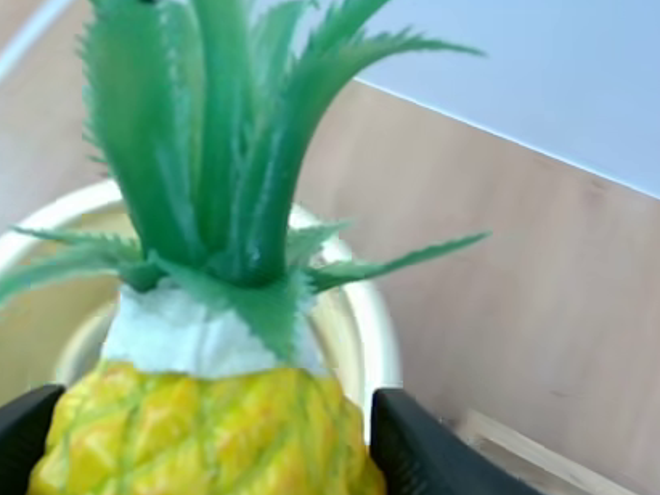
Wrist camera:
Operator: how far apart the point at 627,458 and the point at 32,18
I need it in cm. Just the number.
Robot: 40.1
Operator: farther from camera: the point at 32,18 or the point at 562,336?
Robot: point at 32,18
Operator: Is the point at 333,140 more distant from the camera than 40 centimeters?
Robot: no
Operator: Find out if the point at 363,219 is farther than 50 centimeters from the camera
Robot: no
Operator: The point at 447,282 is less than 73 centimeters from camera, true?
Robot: yes
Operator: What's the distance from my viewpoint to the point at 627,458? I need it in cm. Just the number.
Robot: 26.7
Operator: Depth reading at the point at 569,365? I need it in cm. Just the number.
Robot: 28.4
